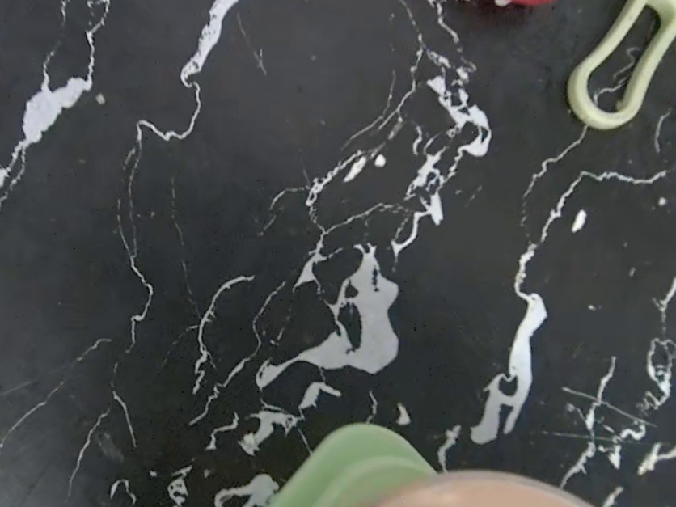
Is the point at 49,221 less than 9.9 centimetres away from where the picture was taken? no
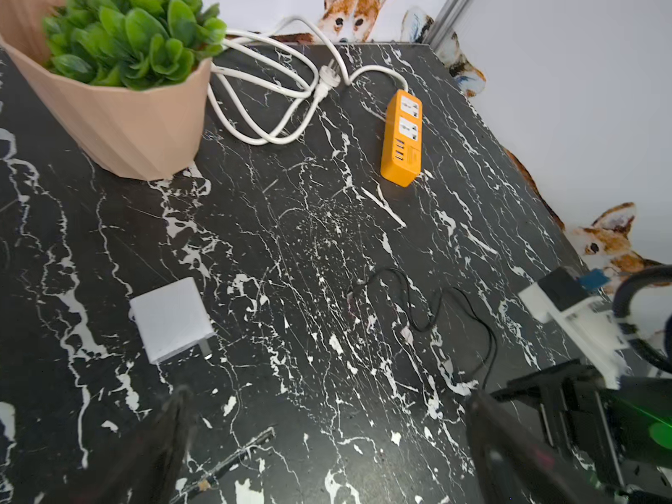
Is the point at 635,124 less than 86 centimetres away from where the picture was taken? yes
